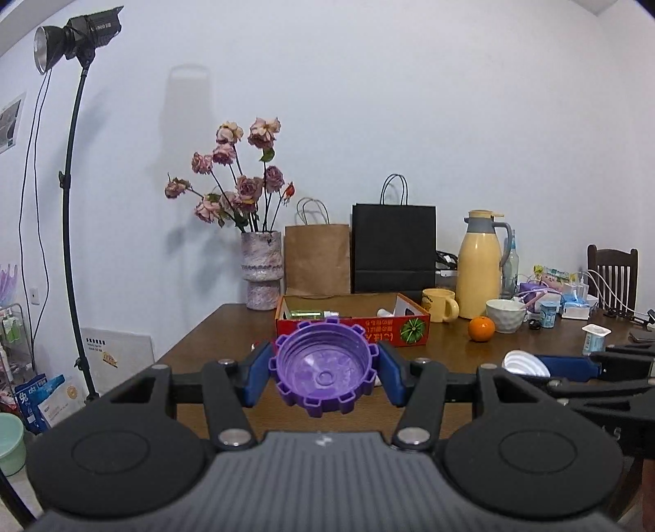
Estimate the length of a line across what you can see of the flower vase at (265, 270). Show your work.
Actual span ≈ 12.2 cm
Edge pixels: (243, 271), (283, 270)
Span in the image = √((283 - 243)² + (271 - 270)²) = 40 px
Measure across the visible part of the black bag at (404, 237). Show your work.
Actual span ≈ 26.0 cm
Edge pixels: (351, 236), (435, 238)
Span in the image = √((435 - 351)² + (238 - 236)²) = 84 px
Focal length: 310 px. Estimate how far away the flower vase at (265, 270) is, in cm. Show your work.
Distance = focal length · actual span / span in the image = 310 · 12.2 / 40 = 94.5 cm
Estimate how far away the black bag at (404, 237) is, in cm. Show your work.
Distance = focal length · actual span / span in the image = 310 · 26.0 / 84 = 96.0 cm
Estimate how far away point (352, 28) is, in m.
0.89
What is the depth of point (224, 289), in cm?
103.3
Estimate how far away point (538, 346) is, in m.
0.57
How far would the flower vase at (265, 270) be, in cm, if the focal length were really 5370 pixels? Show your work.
Distance = focal length · actual span / span in the image = 5370 · 12.2 / 40 = 1637.8 cm
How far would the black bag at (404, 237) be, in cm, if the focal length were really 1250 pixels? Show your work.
Distance = focal length · actual span / span in the image = 1250 · 26.0 / 84 = 386.9 cm
